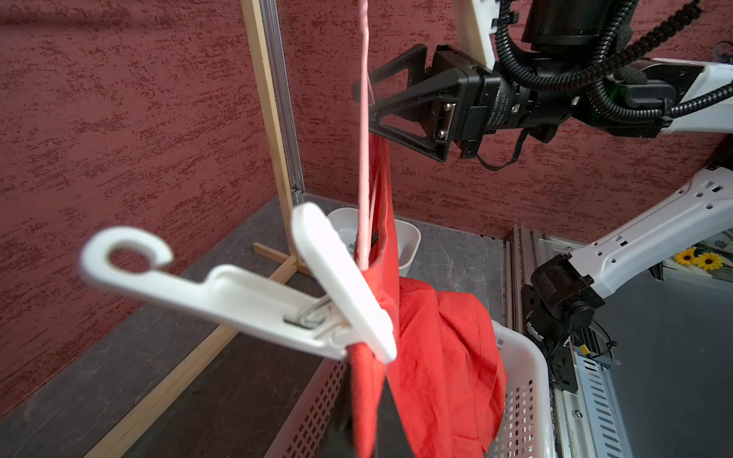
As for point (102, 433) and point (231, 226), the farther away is point (231, 226).
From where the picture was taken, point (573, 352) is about forty-six centimetres away.
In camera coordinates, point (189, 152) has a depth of fifty-eight centimetres.
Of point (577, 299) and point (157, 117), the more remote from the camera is point (157, 117).
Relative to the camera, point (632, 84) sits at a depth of twenty-two centimetres.
